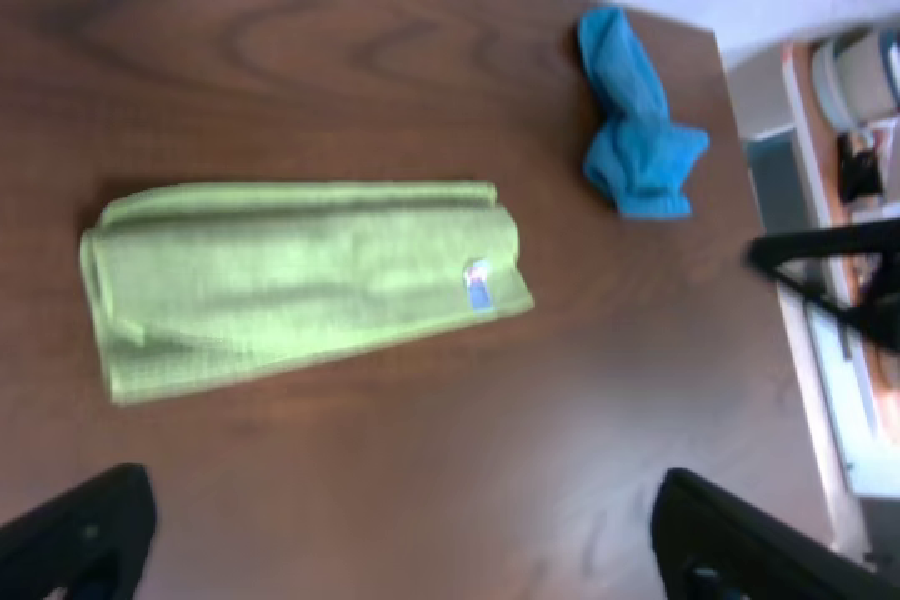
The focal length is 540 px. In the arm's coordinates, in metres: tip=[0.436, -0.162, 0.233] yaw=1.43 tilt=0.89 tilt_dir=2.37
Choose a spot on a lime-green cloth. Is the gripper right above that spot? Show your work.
Lime-green cloth: at (254, 280)
Spot straight below the gripper: (129, 441)
Gap right in the picture ≈ 0.049 m
Gap up in the picture ≈ 0.088 m
Picture right, in the arm's axes = (cos(yaw), sin(yaw)) = (cos(1.43), sin(1.43)) = (0.140, 0.990)
Picture up, in the arm's axes = (-sin(yaw), cos(yaw)) = (-0.990, 0.140)
Move = gap right × picture right + gap up × picture up = 0.049 × (0.140, 0.990) + 0.088 × (-0.990, 0.140) = (-0.080, 0.061) m
Goal = tip + move = (0.436, -0.162) + (-0.080, 0.061) = (0.356, -0.101) m
Distance to move = √((-0.080)² + 0.061²) = 0.101 m
Lined up (within 0.02 m)? 0.101 ≥ 0.02, so no
